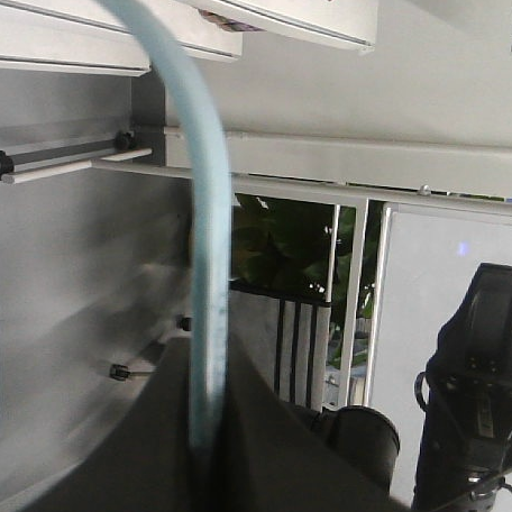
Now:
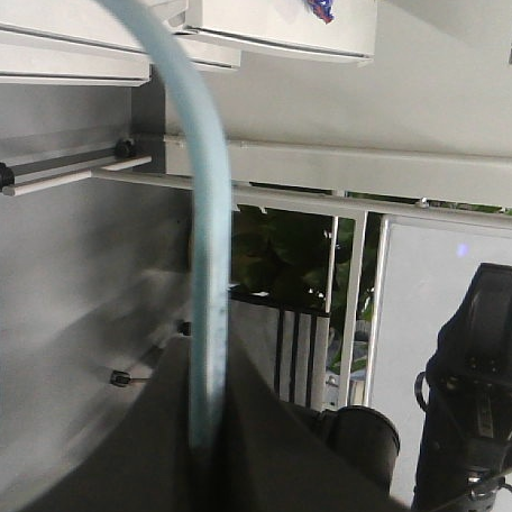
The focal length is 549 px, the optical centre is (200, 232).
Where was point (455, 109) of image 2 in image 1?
[456, 99]
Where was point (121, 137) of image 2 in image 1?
[121, 129]
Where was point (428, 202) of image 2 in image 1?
[430, 191]
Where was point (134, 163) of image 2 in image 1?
[134, 154]
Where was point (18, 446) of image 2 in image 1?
[16, 438]
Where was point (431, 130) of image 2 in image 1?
[433, 120]
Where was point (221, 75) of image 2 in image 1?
[222, 64]
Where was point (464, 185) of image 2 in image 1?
[465, 176]
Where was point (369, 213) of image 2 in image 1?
[371, 202]
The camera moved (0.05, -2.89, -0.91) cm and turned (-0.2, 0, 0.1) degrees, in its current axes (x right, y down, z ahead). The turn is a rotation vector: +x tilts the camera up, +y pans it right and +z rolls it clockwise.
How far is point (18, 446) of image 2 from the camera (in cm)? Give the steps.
Same point in image 1: (16, 438)
Lens distortion: small
Corrected for the turn = (16, 438) rotated by (0.2, 0, -0.1) degrees = (17, 436)
Disparity in y = 436 − 446 = -10 px
Pixels from centre = 436 − 232 = 204 px
Depth = (focal length × move down − pixels from centre × move ahead) ÷ disparity = (549 × (-2.89) − 204 × (-0.91)) ÷ (-10) = (-1586.61 − (-185.64)) ÷ (-10) = -1400.97 ÷ (-10) = 140.1 cm
